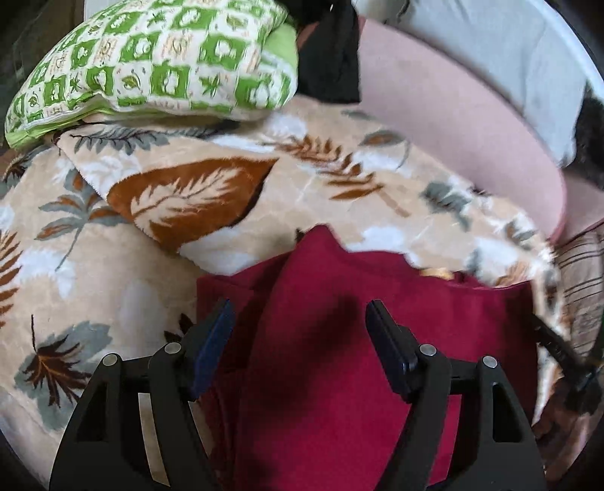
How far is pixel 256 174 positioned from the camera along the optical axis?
20.8 cm

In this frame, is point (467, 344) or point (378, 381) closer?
point (378, 381)

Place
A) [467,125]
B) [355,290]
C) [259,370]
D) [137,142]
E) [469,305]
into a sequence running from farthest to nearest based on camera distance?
1. [467,125]
2. [137,142]
3. [469,305]
4. [355,290]
5. [259,370]

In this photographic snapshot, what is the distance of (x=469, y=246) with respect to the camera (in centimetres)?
23.6

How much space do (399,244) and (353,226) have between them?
0.180 feet

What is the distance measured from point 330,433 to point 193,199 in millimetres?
206

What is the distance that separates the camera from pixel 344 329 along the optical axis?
128 mm

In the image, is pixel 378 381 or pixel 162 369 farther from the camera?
pixel 378 381

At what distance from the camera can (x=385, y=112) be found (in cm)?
28.0

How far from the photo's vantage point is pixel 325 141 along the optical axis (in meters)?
0.294

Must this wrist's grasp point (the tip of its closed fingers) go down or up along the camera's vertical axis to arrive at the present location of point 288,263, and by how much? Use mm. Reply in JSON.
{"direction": "up", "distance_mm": 25}

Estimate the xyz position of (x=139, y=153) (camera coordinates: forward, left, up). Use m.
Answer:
(0.197, 0.176, 0.103)

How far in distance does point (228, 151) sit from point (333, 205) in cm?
11.9

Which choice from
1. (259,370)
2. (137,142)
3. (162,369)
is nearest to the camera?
(162,369)

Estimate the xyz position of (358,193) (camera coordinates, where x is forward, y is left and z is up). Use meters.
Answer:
(0.217, -0.058, 0.052)

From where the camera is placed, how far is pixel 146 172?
0.623ft

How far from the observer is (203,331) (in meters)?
0.083

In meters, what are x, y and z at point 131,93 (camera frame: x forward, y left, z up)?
(0.157, 0.177, 0.163)

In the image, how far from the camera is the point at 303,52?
0.823 ft

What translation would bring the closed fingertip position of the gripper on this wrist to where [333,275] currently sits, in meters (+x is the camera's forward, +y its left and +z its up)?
(0.018, -0.023, 0.017)

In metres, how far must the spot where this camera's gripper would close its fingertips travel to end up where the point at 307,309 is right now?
0.005

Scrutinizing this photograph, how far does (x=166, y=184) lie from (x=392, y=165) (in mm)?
297

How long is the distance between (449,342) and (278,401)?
139mm

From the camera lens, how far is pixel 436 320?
155 millimetres

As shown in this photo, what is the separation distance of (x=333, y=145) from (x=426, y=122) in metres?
0.155

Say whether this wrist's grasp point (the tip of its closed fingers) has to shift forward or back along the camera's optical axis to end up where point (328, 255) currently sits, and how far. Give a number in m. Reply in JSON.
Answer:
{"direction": "forward", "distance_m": 0.025}

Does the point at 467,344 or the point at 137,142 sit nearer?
the point at 467,344
